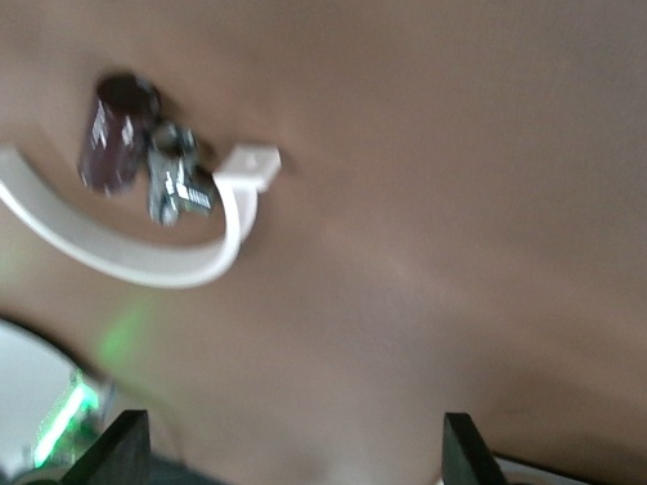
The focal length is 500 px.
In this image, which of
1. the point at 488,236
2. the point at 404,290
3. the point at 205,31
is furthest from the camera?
the point at 404,290

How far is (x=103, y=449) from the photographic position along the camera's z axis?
0.124m

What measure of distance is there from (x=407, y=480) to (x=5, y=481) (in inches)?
15.50

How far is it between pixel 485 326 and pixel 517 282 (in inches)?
1.82

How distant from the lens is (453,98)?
0.205 m

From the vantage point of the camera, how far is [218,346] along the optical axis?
415 mm

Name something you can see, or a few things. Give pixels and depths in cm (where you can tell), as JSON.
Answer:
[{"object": "dark cylinder", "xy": [117, 129], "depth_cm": 22.8}, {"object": "white half ring", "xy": [156, 257]}]

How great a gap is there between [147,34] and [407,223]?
0.152 meters

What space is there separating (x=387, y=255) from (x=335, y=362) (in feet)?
0.443

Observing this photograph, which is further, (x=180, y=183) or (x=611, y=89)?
(x=180, y=183)

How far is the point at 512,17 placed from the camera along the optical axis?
0.178m

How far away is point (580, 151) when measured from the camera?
0.207 m

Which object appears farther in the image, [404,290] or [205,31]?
[404,290]

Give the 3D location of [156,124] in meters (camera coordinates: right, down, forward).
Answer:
(-0.081, -0.057, 0.243)

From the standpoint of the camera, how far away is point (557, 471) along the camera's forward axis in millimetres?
425

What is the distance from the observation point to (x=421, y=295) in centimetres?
30.1

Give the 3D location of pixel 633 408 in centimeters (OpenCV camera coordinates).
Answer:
(20.9, 11.2, 33.0)

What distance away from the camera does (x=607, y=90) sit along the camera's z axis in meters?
0.187
